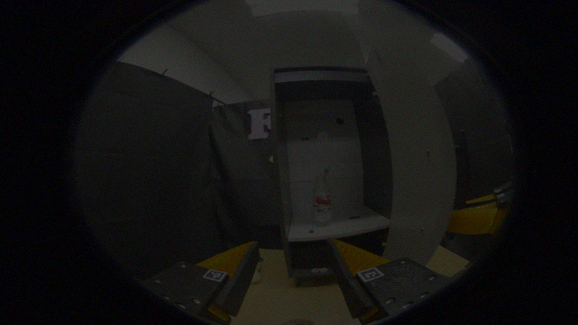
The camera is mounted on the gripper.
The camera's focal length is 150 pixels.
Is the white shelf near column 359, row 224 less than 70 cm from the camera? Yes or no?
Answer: yes
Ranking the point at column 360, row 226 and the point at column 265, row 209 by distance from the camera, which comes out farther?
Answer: point at column 265, row 209
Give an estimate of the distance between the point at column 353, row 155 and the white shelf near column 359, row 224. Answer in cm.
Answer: 37.9
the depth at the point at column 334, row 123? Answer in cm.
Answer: 69.6
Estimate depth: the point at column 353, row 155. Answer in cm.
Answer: 68.0
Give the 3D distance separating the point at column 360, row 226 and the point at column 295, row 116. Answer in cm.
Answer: 62.5
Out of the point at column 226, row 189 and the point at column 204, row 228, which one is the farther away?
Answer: point at column 226, row 189
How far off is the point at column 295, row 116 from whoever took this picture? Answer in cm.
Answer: 71.1
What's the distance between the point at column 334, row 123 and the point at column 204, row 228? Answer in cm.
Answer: 105.4
